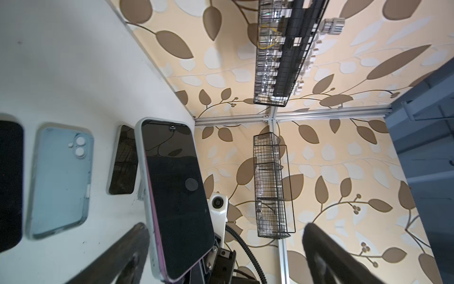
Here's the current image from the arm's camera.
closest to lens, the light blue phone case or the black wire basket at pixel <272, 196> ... The light blue phone case.
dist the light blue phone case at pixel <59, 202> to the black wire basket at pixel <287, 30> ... 450 millimetres.
